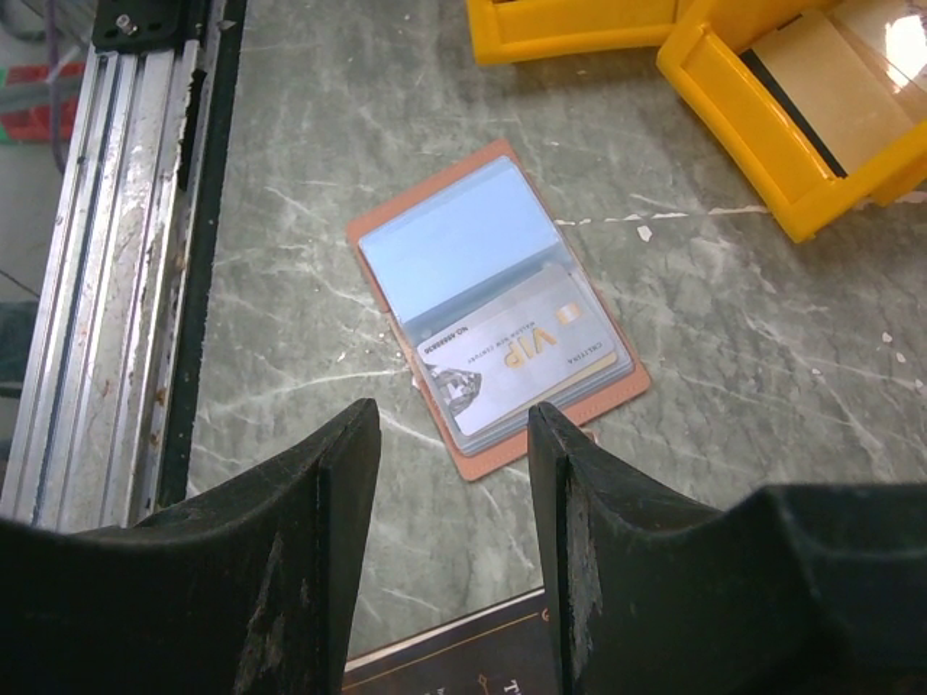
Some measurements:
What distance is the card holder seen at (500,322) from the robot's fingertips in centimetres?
14.3 cm.
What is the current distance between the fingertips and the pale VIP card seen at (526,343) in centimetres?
13.9 cm.
